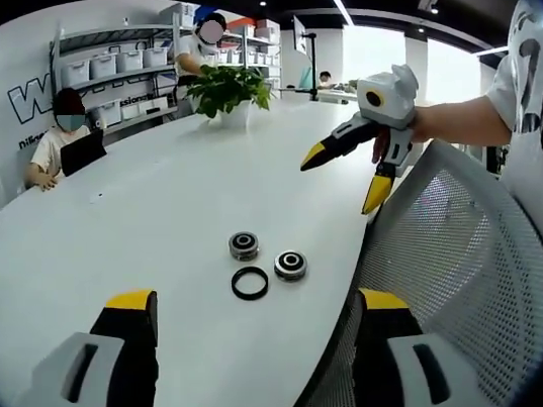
Tell me how far into the scene the surface at (425,300) sits, measured from the camera. Measure in cm.
Approx. 16.2 cm.
Is it more than 30 cm from the camera to the surface at (234,277)? (Y/N)
N.
Find the distance between the surface at (122,250) and the camera. Measure in cm.
Approx. 29.1 cm.
What depth does the camera see the surface at (138,286) at? Measure in cm.
Approx. 23.8 cm.
the surface at (147,90) or the surface at (368,332) nearer to camera
The surface at (368,332).
